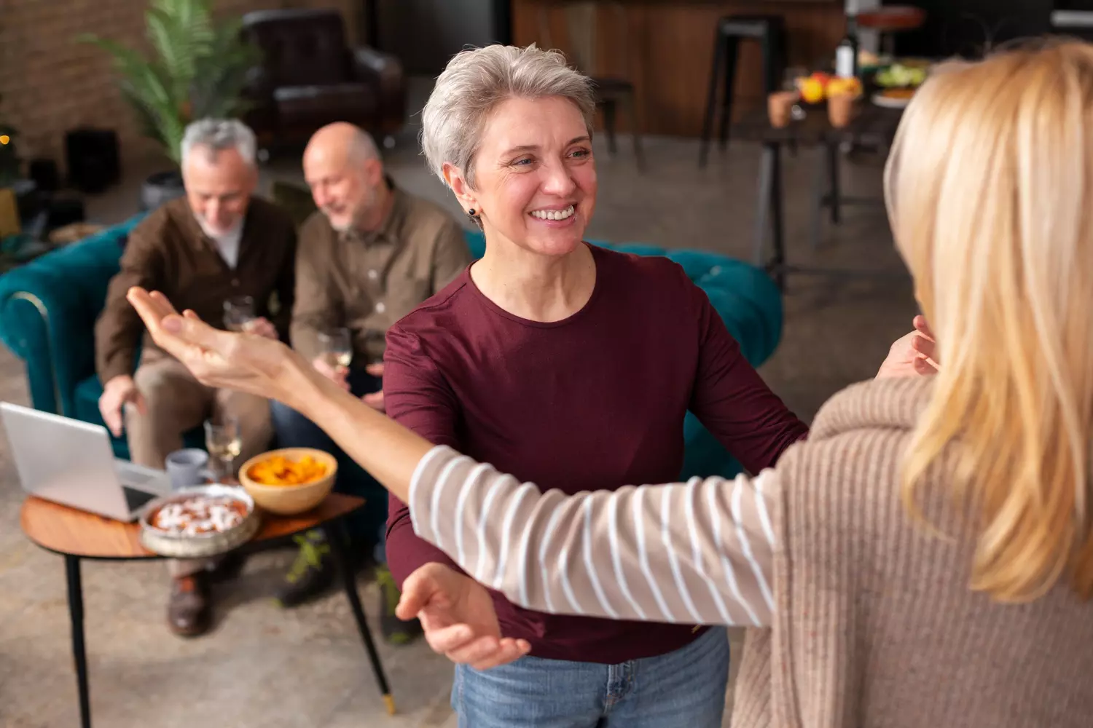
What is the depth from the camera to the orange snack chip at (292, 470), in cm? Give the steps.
Edges: (246, 470), (327, 473)
True span across the line of sight ≈ 18.7 cm
Span in pixels = sqrt((327 - 246)^2 + (473 - 470)^2) = 81 px
Focal length ≈ 1190 px
Distance from the camera = focal length * true span / span in pixels = 1190 * 18.7 / 81 = 274.7 cm
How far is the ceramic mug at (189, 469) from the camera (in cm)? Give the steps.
Edges: (165, 469), (208, 469)
True span across the line of sight ≈ 10.0 cm
Span in pixels = 208 - 165 = 43 px
Distance from the camera = focal length * true span / span in pixels = 1190 * 10.0 / 43 = 276.7 cm
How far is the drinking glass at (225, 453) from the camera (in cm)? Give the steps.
Edges: (219, 416), (231, 482)
True span across the line of sight ≈ 15.7 cm
Span in pixels = sqrt((231 - 219)^2 + (482 - 416)^2) = 67 px
Distance from the camera = focal length * true span / span in pixels = 1190 * 15.7 / 67 = 278.9 cm
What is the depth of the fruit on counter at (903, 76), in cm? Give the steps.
Edges: (874, 75), (926, 75)
True span across the line of sight ≈ 24.0 cm
Span in pixels = 926 - 874 = 52 px
Distance from the camera = focal length * true span / span in pixels = 1190 * 24.0 / 52 = 549.2 cm
